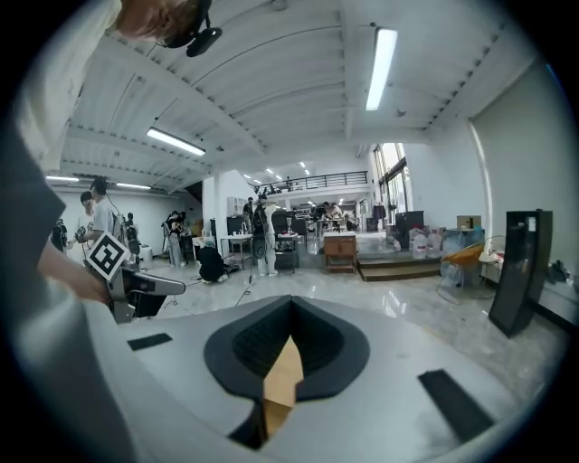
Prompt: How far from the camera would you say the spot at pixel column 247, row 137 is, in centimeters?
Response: Around 246.5 cm.

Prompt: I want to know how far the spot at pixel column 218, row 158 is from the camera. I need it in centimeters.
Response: Roughly 338.5 cm.

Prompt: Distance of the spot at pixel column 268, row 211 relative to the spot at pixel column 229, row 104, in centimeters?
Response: The distance is about 200.3 cm.

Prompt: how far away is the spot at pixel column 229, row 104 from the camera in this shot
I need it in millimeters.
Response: It's roughly 1630 mm from the lens.

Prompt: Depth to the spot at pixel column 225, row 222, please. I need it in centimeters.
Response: Around 396.9 cm.

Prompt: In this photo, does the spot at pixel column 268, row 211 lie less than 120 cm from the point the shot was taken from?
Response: No

